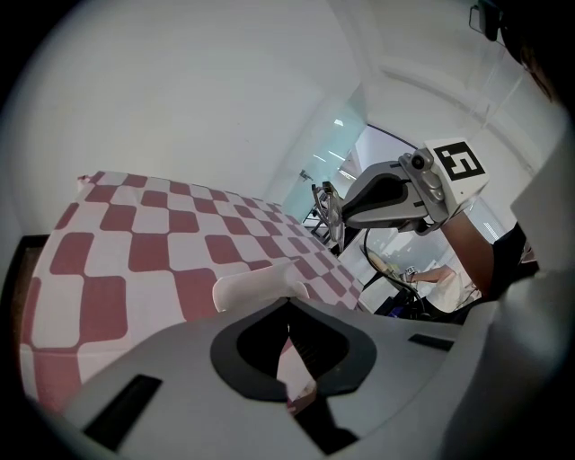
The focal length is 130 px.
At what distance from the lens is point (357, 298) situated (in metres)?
0.389

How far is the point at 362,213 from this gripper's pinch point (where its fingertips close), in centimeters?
11.5

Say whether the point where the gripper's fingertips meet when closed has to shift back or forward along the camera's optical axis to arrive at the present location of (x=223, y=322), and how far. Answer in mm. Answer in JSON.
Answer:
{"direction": "back", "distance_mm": 49}

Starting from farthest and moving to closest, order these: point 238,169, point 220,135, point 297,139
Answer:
point 297,139 → point 238,169 → point 220,135

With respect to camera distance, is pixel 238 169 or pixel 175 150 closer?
pixel 175 150

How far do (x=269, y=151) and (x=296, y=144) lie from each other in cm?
31.9

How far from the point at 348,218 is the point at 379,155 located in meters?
2.952

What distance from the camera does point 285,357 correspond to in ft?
0.502

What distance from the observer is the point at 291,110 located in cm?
97.3

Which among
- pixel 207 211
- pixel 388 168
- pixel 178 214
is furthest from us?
pixel 207 211

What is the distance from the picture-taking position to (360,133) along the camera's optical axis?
5.807 feet

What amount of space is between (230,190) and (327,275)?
3.624 ft

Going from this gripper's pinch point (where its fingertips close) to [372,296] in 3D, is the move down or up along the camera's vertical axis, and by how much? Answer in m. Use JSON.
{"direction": "down", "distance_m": 0.942}

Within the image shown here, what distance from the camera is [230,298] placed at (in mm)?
179

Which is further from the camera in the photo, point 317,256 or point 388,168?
point 317,256

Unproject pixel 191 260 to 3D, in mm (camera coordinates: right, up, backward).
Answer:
(-164, -50, -202)

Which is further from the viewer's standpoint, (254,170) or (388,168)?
(254,170)

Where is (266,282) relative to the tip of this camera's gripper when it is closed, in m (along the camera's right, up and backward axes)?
(-0.044, -0.037, -0.116)

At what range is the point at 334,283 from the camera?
39.5cm

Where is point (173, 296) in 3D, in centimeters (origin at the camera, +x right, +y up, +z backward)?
(-15.2, -8.9, -14.0)

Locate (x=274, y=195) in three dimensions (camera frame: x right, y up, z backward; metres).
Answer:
(-0.149, 0.417, -1.552)

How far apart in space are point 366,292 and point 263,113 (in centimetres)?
252.7

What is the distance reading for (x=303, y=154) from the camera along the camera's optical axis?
140.0cm

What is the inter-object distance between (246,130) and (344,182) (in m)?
3.055

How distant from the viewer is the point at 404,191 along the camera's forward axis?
0.134 m

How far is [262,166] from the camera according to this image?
120.7 centimetres

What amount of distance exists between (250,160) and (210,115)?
488 millimetres
